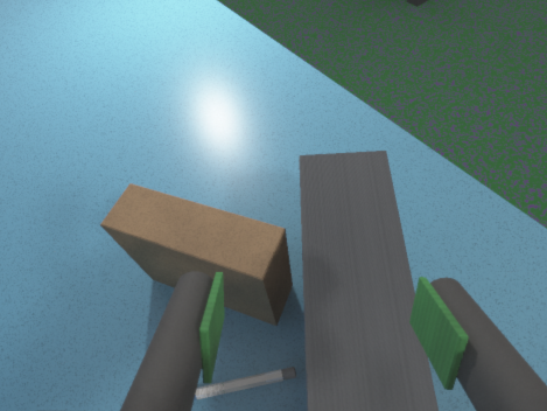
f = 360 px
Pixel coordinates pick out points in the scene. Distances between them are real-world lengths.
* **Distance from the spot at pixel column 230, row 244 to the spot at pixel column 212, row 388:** 0.12 metres
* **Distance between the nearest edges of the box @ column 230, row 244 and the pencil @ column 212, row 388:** 0.03 metres
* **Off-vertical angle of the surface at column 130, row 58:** 90°
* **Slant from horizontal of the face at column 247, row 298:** 90°
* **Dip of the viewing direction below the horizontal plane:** 55°
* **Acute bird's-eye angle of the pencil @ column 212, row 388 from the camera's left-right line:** 11°
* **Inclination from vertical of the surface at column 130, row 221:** 90°
